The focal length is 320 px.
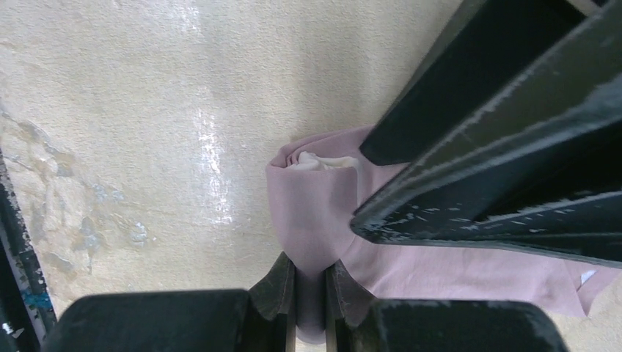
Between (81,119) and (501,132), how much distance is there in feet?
0.522

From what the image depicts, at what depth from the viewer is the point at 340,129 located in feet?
0.460

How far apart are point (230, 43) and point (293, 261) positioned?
3.59 inches

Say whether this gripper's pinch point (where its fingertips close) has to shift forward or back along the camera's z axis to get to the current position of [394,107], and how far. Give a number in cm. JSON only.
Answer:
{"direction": "back", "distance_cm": 2.6}

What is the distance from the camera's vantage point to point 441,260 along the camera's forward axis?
0.151 meters

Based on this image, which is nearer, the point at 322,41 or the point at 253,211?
the point at 322,41

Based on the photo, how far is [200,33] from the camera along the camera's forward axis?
0.129m

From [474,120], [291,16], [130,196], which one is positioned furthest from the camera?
[130,196]

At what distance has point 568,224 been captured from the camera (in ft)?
0.259

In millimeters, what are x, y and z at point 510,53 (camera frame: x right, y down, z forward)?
(61, -40, 100)

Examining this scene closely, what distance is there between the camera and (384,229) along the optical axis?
9.6 cm

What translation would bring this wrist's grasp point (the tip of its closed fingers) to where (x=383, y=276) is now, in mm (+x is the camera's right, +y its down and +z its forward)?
(34, 10, 6)

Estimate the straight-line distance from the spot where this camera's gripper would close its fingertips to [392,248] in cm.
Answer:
3.8

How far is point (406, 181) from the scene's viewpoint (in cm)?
8.1

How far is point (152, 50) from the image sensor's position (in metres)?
0.130

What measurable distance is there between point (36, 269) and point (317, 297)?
14.8cm

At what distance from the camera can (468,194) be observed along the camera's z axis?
0.077 meters

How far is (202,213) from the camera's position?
0.151m

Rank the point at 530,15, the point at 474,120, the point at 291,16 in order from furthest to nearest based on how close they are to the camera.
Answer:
the point at 291,16 > the point at 530,15 > the point at 474,120

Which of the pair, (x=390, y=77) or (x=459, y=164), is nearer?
(x=459, y=164)

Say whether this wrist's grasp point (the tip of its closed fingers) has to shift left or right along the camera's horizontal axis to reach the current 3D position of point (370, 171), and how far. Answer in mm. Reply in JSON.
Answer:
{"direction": "right", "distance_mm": 26}

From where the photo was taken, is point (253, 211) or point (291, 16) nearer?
point (291, 16)

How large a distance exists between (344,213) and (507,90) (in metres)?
0.074

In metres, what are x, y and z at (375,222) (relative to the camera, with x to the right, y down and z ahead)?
(0.017, 0.013, 0.094)

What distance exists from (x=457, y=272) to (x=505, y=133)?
0.369ft

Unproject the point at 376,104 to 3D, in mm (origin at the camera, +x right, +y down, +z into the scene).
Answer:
(26, -33, 137)

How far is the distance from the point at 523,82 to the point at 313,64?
0.089 m
